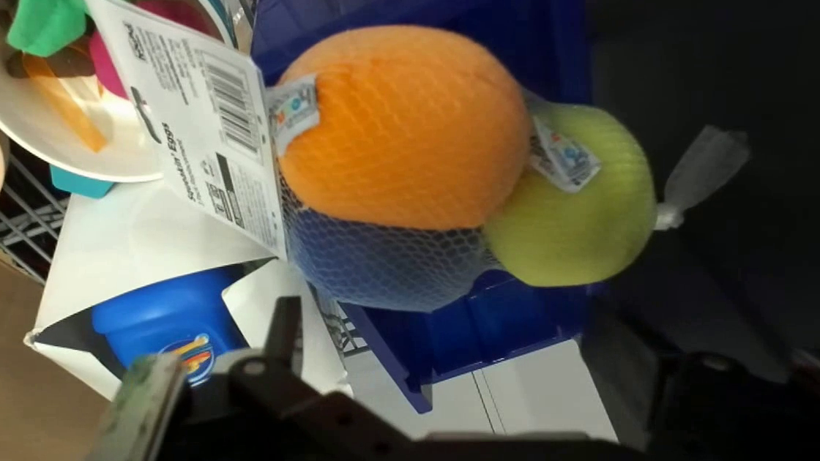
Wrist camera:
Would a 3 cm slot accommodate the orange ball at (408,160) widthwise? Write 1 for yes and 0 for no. 0
